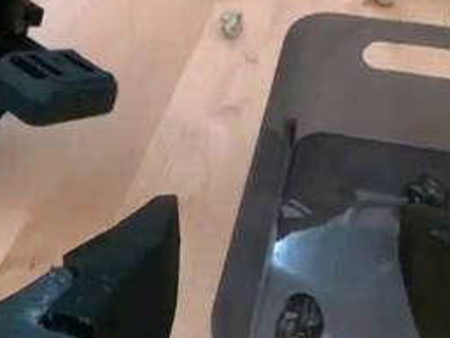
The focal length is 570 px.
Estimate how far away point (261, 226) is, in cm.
26.4
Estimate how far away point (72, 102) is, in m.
0.263
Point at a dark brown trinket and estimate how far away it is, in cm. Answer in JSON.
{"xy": [298, 328], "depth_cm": 25.8}
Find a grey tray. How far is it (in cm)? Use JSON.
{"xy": [368, 126], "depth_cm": 33.9}
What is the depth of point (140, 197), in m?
0.323
